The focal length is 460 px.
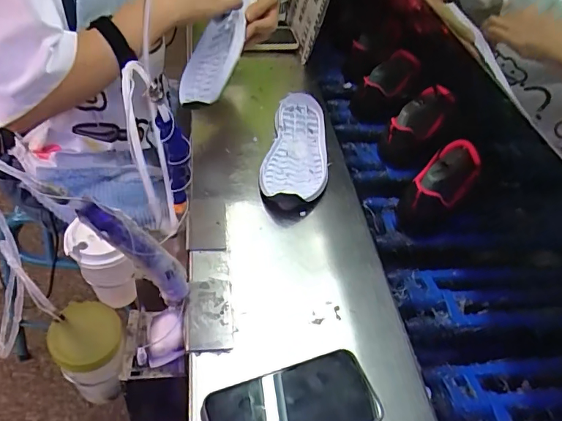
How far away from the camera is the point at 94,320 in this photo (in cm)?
51.2

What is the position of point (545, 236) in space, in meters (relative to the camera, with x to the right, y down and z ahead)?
(0.445, 0.044, 0.769)

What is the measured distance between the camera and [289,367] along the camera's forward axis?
0.46 m

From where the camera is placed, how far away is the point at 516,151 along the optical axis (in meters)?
0.87

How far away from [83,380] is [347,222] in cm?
37.5

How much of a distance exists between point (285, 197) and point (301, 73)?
0.43 meters

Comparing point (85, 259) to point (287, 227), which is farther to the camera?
point (287, 227)

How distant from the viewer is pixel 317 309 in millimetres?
531

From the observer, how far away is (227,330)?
1.632ft

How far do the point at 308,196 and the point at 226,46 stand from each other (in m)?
0.28

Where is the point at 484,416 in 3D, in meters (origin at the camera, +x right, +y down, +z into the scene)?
(0.225, 0.229, 0.507)

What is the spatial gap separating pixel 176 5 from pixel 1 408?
1073 millimetres

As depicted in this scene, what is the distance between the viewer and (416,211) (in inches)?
27.53

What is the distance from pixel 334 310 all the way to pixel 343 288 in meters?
0.03

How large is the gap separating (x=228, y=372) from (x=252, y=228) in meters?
0.20

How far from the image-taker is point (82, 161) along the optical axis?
73.6 cm

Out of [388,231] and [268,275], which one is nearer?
[268,275]

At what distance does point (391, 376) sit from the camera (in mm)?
491

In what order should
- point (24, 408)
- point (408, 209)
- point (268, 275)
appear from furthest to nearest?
point (24, 408) → point (408, 209) → point (268, 275)

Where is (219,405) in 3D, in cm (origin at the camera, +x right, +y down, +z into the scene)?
(-5.8, 18.3, 42.8)

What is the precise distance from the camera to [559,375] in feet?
1.83

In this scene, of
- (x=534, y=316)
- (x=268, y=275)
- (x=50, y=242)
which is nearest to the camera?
(x=268, y=275)
